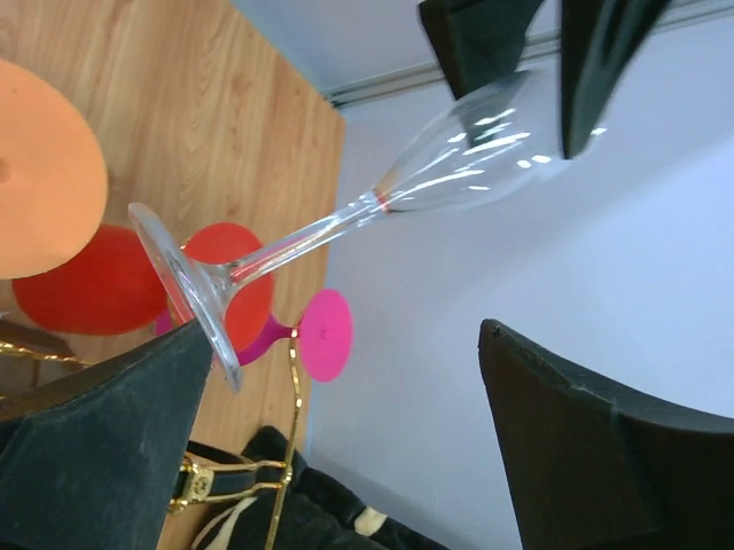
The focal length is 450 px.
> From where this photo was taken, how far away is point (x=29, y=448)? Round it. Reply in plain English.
In this image, the depth of point (x=29, y=448) is roughly 7cm.
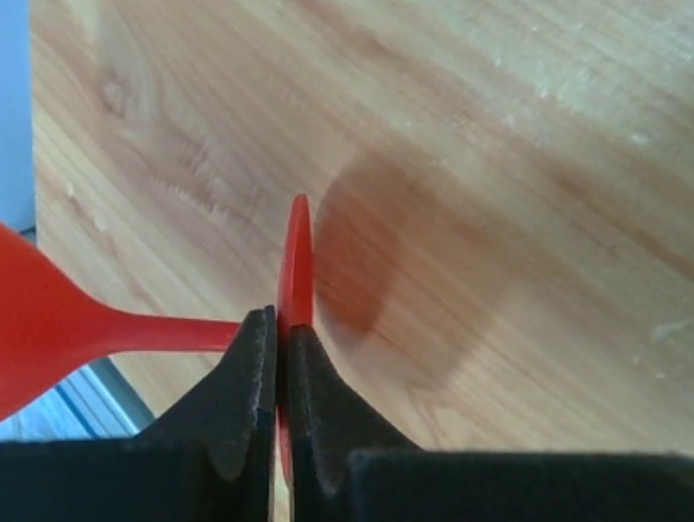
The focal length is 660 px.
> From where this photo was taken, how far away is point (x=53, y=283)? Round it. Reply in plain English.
In this image, the depth of point (x=53, y=283) is roughly 15cm.
